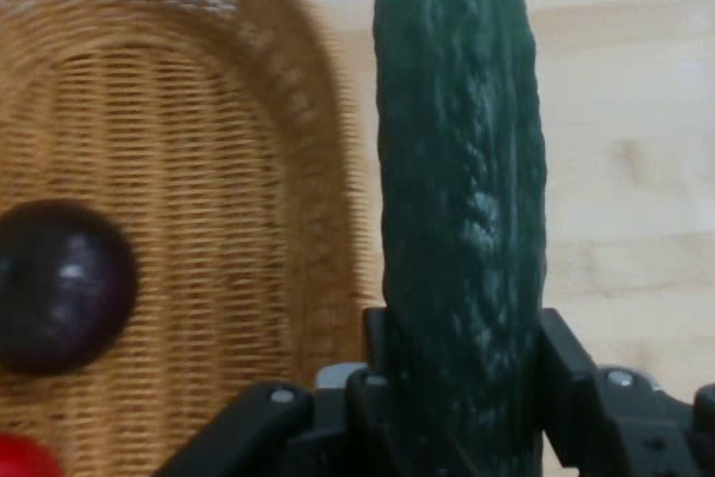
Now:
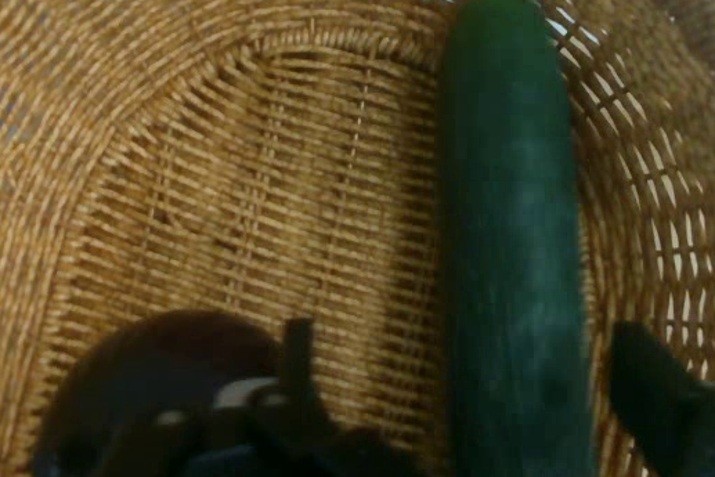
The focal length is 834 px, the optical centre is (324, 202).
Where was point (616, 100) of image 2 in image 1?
[250, 26]
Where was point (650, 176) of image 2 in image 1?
[279, 61]
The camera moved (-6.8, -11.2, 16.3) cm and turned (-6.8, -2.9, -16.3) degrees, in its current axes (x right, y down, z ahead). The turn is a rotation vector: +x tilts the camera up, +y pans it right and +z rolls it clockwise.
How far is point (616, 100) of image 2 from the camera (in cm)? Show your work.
In image 1: (250, 26)
Lens distortion: small
With the camera's turn undone = (250, 26) rotated by (6.8, 2.9, 16.3) degrees = (358, -87)
Disparity in x = 358 - 616 = -258 px
Pixels from centre = 358 - 324 = 34 px
Depth = (focal length * move right - pixels from centre * move ahead) / disparity = (834 * (-6.8) - 34 * 16.3) / (-258) = (-5671.2 - 554.2) / (-258) = -6225.4 / (-258) = 24.1 cm
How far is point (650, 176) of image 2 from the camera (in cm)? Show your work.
In image 1: (279, 61)
Lens distortion: small
With the camera's turn undone = (279, 61) rotated by (6.8, 2.9, 16.3) degrees = (377, -43)
Disparity in x = 377 - 650 = -273 px
Pixels from centre = 377 - 324 = 53 px
Depth = (focal length * move right - pixels from centre * move ahead) / disparity = (834 * (-6.8) - 53 * 16.3) / (-273) = (-5671.2 - 863.9) / (-273) = -6535.1 / (-273) = 23.9 cm
